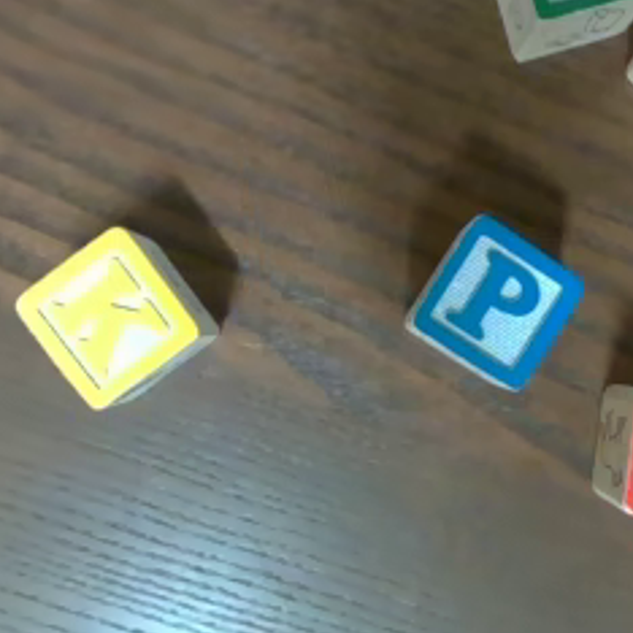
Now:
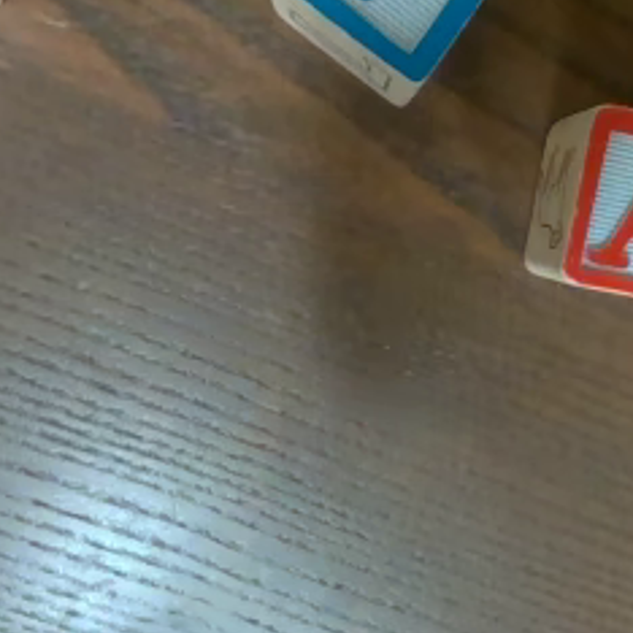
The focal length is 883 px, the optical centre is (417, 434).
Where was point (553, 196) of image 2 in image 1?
[611, 444]
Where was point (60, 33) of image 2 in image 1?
[257, 353]
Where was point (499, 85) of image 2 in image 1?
[565, 363]
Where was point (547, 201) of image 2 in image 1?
[607, 447]
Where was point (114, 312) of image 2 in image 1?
[295, 541]
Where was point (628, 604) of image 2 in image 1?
out of view
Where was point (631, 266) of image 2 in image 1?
out of view
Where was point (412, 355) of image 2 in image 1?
[513, 559]
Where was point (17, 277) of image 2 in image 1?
[225, 521]
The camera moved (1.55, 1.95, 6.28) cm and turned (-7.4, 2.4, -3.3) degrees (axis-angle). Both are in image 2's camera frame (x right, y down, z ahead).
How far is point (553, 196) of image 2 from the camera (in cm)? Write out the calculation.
In image 1: (611, 444)
Lens distortion: small
With the camera's turn undone = (611, 444) rotated by (7.4, -2.4, 3.3) degrees = (576, 340)
Disparity in y = 340 - 196 = 144 px
Pixels from centre = 340 - 434 = -94 px
Depth = (focal length × move down - pixels from centre × move ahead) / disparity = (883 × 1.95 - (-94) × 6.28) / 144 = (1721.85 - (-590.32)) / 144 = 2312.17 / 144 = 16.1 cm
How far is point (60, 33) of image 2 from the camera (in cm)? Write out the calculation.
In image 1: (257, 353)
Lens distortion: small
With the camera's turn undone = (257, 353) rotated by (7.4, -2.4, 3.3) degrees = (223, 224)
Disparity in y = 224 - 33 = 191 px
Pixels from centre = 224 - 434 = -210 px
Depth = (focal length × move down - pixels from centre × move ahead) / disparity = (883 × 1.95 - (-210) × 6.28) / 191 = (1721.85 - (-1318.8)) / 191 = 3040.65 / 191 = 15.9 cm
